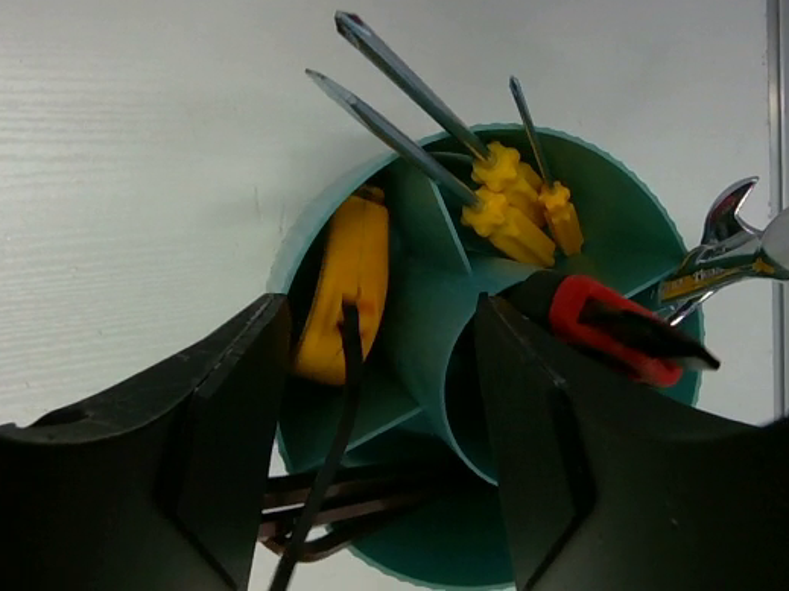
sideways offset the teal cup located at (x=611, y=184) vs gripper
Right: 77 millimetres

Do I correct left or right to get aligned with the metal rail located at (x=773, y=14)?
Right

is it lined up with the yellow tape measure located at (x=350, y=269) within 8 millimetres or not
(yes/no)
No

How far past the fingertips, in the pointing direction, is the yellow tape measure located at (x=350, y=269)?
25 millimetres

